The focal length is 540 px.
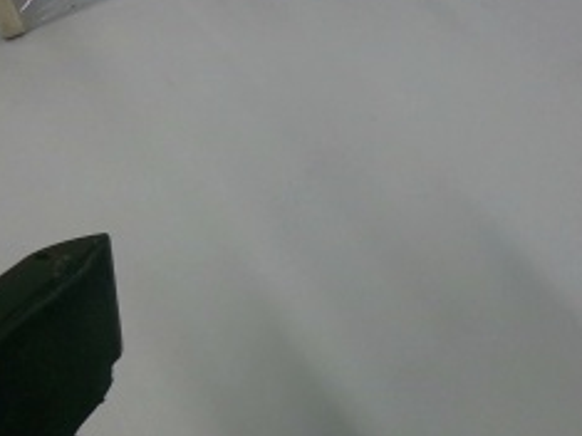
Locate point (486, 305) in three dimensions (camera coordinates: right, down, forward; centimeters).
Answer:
(7.0, 3.1, 18.7)

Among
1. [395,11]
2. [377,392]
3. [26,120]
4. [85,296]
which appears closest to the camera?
[85,296]

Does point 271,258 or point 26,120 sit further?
point 26,120

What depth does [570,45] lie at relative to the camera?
0.25 metres

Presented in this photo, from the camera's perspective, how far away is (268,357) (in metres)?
0.18

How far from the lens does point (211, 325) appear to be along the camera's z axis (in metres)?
0.19

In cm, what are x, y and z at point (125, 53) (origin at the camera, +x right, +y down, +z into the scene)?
(-7.5, -7.5, 25.2)

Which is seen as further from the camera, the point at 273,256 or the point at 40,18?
the point at 40,18

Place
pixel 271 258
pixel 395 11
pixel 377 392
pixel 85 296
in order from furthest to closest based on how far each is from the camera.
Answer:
pixel 395 11 → pixel 271 258 → pixel 377 392 → pixel 85 296

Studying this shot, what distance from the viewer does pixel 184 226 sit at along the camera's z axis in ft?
0.68

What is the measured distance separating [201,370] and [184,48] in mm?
149

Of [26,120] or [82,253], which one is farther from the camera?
[26,120]

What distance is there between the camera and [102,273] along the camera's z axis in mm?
82

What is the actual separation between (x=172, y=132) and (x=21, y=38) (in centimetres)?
9.4

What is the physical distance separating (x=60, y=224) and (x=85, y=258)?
142mm

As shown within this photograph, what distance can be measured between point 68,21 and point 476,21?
19.7cm

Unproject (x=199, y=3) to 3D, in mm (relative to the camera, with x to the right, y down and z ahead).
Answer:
(-44, -105, 267)

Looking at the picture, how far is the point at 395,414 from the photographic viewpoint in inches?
6.71

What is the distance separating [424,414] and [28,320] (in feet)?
0.45

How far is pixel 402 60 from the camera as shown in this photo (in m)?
0.25

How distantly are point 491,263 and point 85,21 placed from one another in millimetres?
216

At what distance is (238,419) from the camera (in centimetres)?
17.2

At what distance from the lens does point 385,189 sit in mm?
212
